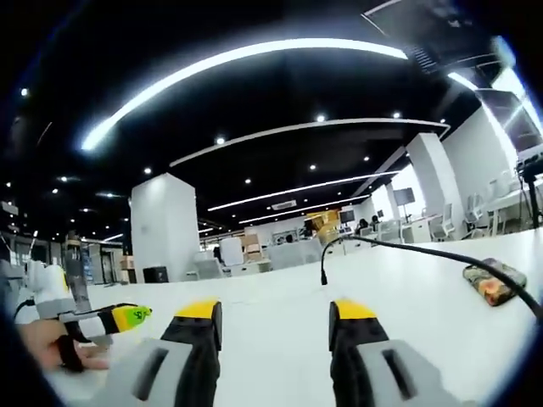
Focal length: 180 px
pixel x=232, y=214 z distance from camera: 17.5 feet
range offset pixel x=236, y=225 behind pixel x=134, y=139: 10.5 feet
range to pixel x=419, y=148: 9.3 feet
